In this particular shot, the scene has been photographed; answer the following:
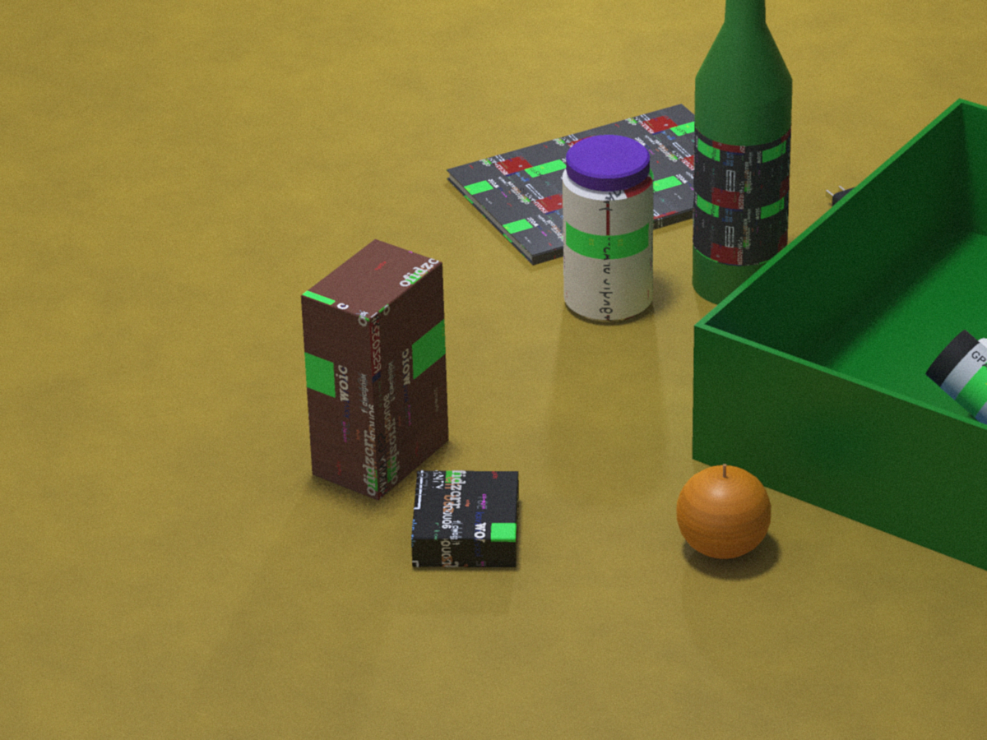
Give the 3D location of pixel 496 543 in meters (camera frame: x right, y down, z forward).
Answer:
(0.002, 0.124, 2.415)

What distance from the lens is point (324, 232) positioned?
2812mm

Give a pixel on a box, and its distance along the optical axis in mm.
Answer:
(376, 367), 2436 mm

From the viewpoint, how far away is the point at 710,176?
2.646 metres

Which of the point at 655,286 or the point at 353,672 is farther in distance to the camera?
the point at 655,286

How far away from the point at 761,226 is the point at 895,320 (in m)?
0.131

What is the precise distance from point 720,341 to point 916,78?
0.634 meters

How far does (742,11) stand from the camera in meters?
2.579

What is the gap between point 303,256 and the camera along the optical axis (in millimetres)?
2781

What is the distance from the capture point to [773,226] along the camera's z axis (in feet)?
8.758

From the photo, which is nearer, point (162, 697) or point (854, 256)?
point (162, 697)

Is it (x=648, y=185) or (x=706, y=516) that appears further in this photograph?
(x=648, y=185)

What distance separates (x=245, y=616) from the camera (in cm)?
238.7

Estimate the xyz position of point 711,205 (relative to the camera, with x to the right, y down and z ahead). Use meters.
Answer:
(0.172, -0.129, 2.660)

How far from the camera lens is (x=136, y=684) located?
7.634 feet

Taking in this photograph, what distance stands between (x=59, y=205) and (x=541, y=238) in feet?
1.361

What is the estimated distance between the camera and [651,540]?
8.038 ft

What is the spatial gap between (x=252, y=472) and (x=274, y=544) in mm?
93
